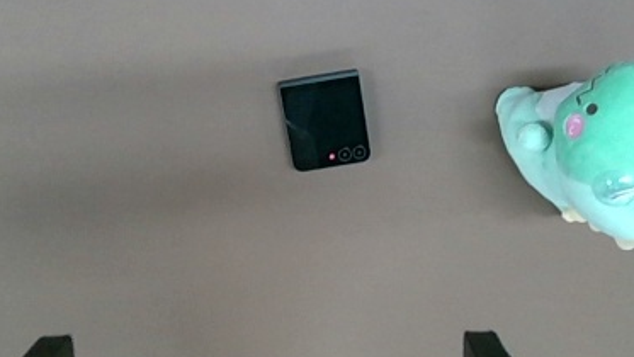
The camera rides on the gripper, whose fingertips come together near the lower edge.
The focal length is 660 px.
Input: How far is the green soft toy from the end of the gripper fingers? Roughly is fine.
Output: 34 cm
